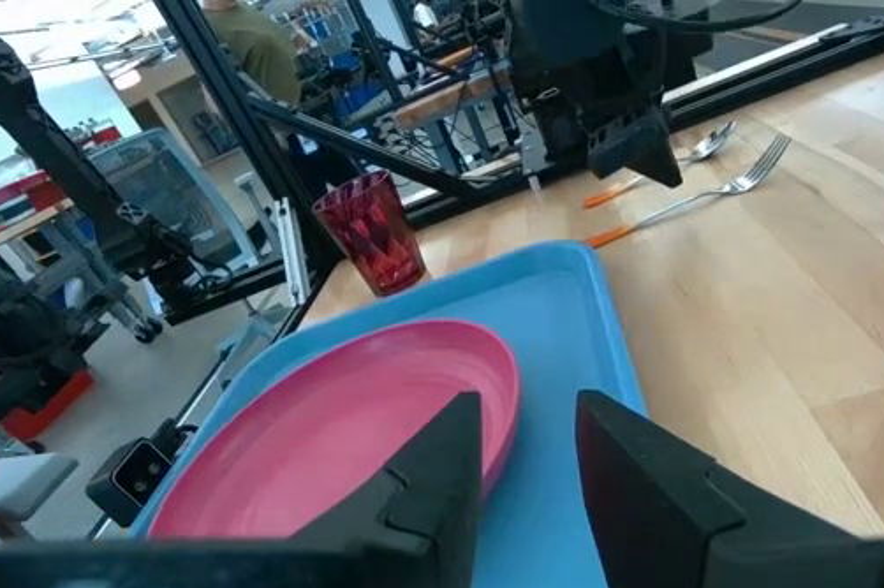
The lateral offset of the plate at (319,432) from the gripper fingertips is 13.4 centimetres to the left.
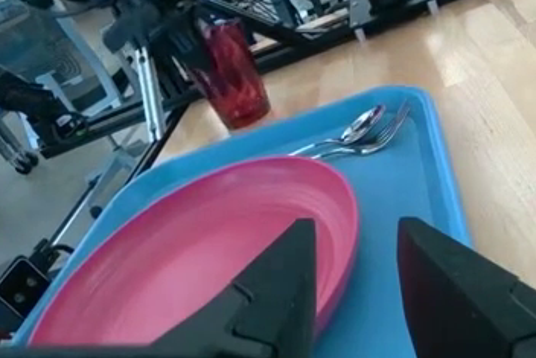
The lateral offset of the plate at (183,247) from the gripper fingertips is 12.7 centimetres to the left.
